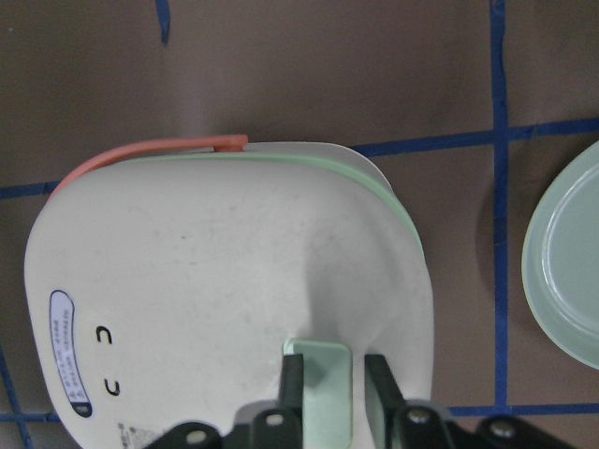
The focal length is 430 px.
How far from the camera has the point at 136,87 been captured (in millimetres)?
349

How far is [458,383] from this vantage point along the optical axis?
0.376 meters

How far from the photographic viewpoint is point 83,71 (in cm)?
35.1

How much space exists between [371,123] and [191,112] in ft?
0.471

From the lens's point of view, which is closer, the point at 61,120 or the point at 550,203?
the point at 550,203

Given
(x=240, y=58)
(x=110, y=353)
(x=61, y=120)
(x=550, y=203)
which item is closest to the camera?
(x=110, y=353)

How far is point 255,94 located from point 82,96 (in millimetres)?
147

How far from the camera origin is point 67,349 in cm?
19.7

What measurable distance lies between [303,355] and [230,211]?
0.062 m

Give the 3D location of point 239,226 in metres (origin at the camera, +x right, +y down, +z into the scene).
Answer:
(-0.026, 0.002, 0.170)

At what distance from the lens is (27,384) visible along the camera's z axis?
0.443 meters

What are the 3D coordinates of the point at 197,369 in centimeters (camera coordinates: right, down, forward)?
(-4.6, 6.3, 18.6)

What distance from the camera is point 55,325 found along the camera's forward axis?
19.5 cm

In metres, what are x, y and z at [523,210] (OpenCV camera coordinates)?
(0.168, -0.009, 0.332)

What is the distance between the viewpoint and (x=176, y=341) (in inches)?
7.29

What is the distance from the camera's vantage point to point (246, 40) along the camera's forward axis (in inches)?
12.92

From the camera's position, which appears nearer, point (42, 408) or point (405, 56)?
point (405, 56)

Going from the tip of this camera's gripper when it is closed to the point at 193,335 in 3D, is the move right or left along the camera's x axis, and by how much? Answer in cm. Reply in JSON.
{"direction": "left", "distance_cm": 5.8}

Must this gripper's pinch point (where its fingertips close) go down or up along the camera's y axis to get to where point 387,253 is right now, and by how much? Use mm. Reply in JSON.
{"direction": "up", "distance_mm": 47}

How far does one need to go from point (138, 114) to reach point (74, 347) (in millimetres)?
217

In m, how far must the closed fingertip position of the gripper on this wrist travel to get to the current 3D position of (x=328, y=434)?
0.026

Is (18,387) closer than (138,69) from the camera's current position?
No

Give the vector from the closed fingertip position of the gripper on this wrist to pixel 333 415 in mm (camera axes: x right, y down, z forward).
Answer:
(0, 15, 7)

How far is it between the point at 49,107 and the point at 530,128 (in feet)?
1.262

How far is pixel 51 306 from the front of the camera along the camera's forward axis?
193 millimetres

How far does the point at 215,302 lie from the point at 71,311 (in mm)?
68

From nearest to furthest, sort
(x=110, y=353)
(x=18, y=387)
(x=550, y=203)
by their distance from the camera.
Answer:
(x=110, y=353)
(x=550, y=203)
(x=18, y=387)
